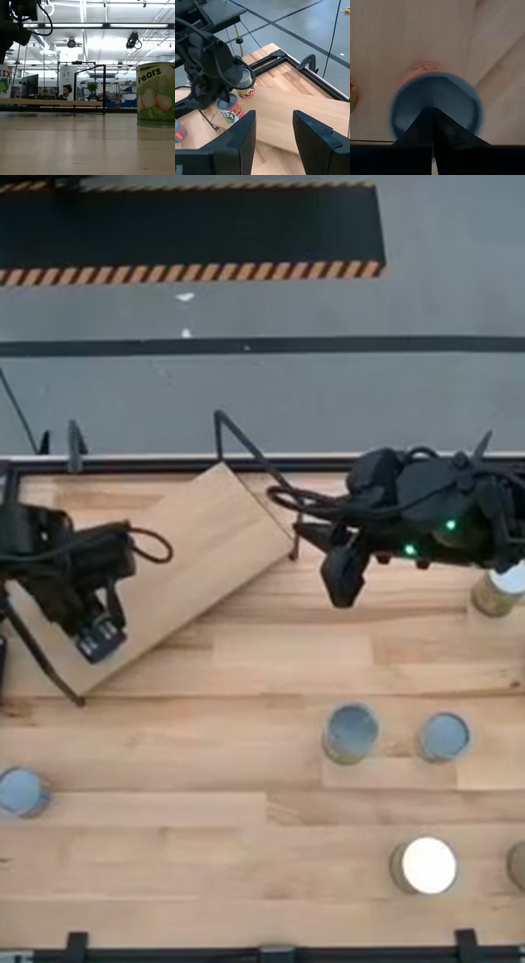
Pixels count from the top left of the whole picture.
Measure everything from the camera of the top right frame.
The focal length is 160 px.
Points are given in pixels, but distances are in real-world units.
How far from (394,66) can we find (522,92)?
0.658ft

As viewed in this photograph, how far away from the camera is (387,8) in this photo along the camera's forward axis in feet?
0.52

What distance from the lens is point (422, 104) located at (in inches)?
4.13

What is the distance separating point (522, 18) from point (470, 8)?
0.10 m

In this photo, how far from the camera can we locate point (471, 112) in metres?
0.11

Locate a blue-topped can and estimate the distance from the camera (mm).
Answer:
(417, 97), 104 mm

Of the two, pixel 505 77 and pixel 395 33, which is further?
pixel 505 77

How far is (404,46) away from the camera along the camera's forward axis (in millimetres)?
170

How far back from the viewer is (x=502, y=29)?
0.23 m

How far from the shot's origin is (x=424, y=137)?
0.06 meters

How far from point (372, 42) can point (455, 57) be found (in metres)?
0.09

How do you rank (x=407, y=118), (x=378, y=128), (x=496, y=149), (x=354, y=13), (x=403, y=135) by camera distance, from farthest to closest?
(x=378, y=128) → (x=354, y=13) → (x=407, y=118) → (x=403, y=135) → (x=496, y=149)

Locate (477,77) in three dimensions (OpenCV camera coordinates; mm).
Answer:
(57, -15, 240)

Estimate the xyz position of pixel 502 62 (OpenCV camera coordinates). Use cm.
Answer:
(9.3, -3.6, 24.0)

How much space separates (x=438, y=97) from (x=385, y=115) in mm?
108

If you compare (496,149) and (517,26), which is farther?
(517,26)

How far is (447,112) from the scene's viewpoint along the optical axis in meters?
0.11

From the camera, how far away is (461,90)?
0.11 meters
